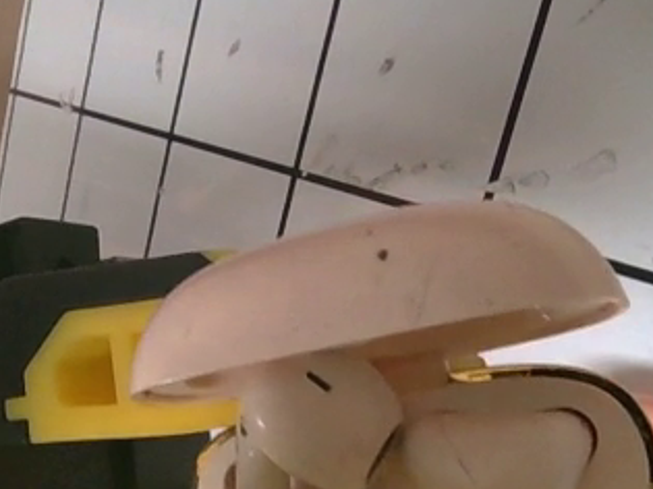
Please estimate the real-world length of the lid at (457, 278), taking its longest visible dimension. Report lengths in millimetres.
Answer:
Around 47 millimetres
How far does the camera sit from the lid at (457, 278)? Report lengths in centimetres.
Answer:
Around 7.5 centimetres
